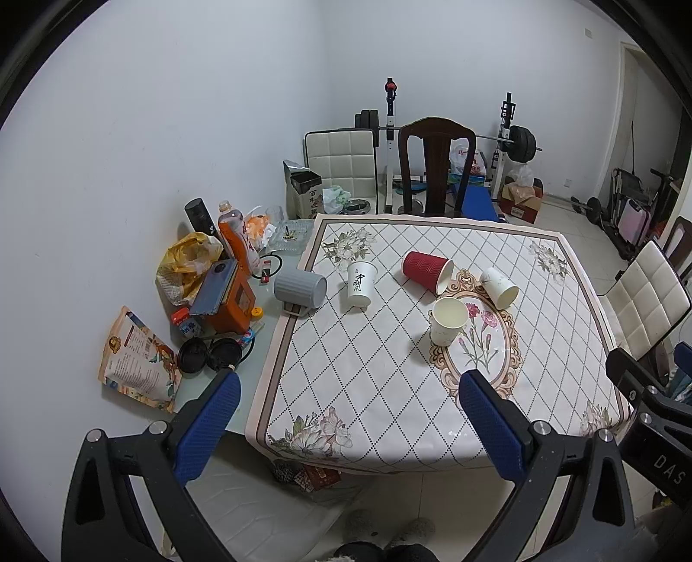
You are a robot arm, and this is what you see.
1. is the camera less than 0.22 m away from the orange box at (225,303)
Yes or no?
No
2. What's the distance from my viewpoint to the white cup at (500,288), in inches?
21.5 in
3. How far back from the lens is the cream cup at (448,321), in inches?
18.9 in
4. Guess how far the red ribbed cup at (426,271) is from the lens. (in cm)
59.6 cm
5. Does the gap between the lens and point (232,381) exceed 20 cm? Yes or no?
No
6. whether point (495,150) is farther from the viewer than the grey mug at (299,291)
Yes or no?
Yes
